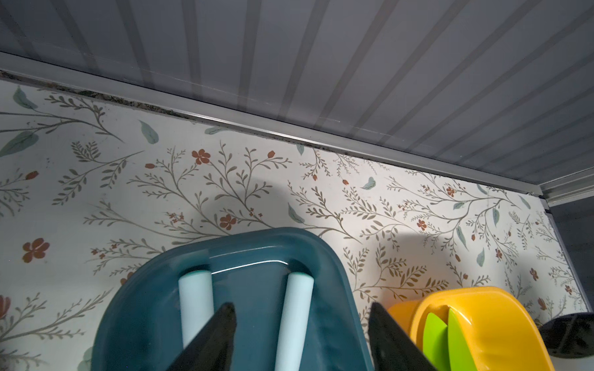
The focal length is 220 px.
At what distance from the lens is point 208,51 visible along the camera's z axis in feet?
0.784

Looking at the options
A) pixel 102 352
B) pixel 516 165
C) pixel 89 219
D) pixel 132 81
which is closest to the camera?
pixel 102 352

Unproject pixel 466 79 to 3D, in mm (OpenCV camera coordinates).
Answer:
(197, -115, 257)

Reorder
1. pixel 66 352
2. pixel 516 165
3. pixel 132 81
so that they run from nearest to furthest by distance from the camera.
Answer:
pixel 66 352
pixel 132 81
pixel 516 165

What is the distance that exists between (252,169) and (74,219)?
16.1 cm

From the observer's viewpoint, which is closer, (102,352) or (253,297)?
(102,352)

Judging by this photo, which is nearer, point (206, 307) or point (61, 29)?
point (206, 307)

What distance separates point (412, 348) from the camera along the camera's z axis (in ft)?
0.219

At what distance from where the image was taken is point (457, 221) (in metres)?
0.332

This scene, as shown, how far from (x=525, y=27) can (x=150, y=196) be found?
1.261ft

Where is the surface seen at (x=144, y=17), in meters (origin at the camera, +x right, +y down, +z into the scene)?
(-0.143, -0.148, 0.213)

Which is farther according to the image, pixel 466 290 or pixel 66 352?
pixel 466 290

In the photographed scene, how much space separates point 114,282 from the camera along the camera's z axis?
18.6cm

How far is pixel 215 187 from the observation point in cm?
24.0

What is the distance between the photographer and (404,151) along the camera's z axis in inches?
15.08

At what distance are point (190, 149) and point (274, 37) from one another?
0.140m

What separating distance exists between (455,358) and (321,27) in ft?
1.108

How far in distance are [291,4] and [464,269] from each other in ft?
1.198

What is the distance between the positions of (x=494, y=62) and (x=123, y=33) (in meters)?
0.385

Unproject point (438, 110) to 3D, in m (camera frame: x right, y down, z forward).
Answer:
(0.192, -0.095, 0.299)

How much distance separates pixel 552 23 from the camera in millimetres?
201

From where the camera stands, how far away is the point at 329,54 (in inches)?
9.34

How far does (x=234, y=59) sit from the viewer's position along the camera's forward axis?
0.807 ft
